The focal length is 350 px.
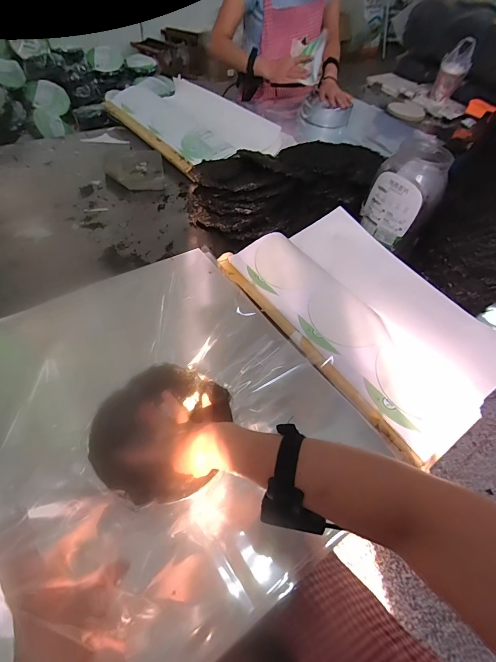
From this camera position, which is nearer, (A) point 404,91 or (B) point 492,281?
(B) point 492,281

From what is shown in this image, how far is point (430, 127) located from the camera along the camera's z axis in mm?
1433

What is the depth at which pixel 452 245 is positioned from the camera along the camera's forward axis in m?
0.671

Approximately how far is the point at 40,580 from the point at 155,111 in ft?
3.818

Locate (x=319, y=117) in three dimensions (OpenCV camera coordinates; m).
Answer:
(0.253, -0.750, 1.228)

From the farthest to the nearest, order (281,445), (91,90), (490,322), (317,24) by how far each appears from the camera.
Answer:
(91,90) → (317,24) → (490,322) → (281,445)

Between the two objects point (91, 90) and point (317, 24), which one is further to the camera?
point (91, 90)

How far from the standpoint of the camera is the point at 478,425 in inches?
51.64

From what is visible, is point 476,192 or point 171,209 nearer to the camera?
point 476,192

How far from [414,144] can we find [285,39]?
0.818 metres

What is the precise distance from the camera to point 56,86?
4.738 ft

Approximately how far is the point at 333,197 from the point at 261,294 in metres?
0.388

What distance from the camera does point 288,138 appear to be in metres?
1.028

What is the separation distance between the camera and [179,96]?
1149 mm

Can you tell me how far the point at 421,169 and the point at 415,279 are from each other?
212 millimetres

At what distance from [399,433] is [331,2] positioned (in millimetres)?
1495

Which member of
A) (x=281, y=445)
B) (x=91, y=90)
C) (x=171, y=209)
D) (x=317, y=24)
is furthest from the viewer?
(x=91, y=90)

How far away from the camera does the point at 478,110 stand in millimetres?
1312

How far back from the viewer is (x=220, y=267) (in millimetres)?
715

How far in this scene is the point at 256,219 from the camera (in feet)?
2.633

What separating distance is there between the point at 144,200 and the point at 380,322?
2.089 ft

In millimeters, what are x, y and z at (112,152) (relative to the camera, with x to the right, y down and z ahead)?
(-380, -499, 977)

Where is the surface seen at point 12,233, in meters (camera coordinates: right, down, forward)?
(-0.482, -0.199, 0.715)
